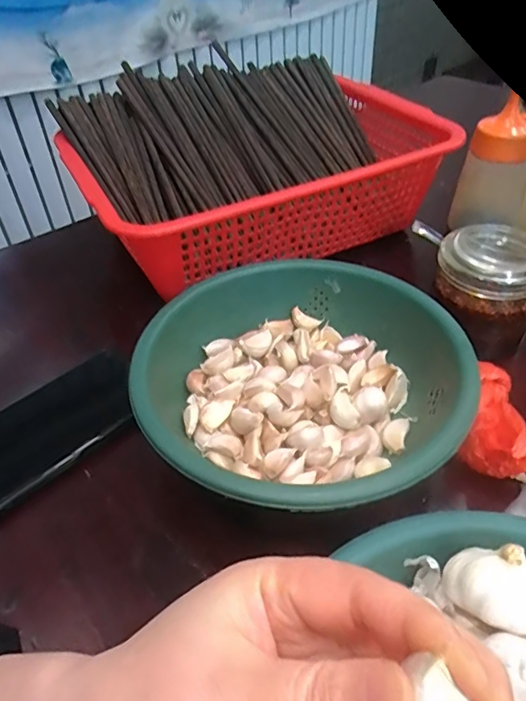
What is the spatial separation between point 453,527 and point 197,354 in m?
0.23

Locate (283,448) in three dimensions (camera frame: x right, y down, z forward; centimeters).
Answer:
(1.4, 6.8, 36.2)

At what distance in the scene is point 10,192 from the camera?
147.0 centimetres

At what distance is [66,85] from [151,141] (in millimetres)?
829

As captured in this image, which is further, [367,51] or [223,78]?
[367,51]

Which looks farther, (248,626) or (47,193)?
(47,193)

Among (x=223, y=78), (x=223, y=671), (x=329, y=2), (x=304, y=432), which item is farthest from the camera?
(x=329, y=2)

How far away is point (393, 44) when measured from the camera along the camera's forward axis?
5.601ft

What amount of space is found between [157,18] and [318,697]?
1.39 metres

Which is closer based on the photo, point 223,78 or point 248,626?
point 248,626

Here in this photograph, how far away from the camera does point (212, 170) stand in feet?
1.86

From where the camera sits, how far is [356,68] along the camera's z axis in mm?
1682

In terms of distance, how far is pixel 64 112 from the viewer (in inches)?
21.68

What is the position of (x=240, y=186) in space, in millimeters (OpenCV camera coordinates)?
(-24, -182, 580)

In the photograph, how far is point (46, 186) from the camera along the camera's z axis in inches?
58.47

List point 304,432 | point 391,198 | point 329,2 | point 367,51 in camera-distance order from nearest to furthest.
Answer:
point 304,432, point 391,198, point 329,2, point 367,51

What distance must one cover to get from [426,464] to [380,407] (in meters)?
0.09

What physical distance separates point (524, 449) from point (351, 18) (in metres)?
1.58

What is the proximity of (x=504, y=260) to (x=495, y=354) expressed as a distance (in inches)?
3.19

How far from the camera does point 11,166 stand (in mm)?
1360

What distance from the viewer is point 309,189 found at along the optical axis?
1.482ft

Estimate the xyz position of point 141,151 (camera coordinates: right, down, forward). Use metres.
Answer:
(-0.130, -0.213, 0.559)

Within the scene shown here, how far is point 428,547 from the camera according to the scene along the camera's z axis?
0.874 ft
